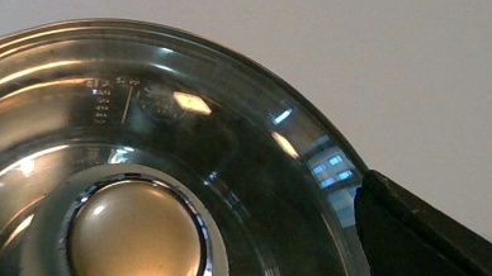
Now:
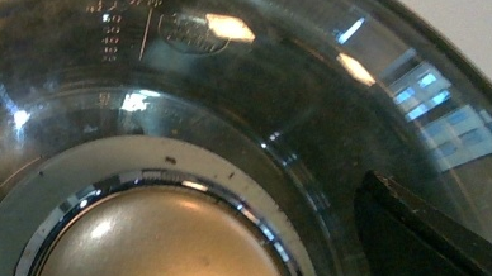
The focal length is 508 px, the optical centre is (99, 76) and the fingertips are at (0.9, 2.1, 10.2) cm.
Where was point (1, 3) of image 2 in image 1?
[31, 78]
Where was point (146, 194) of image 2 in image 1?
[131, 185]
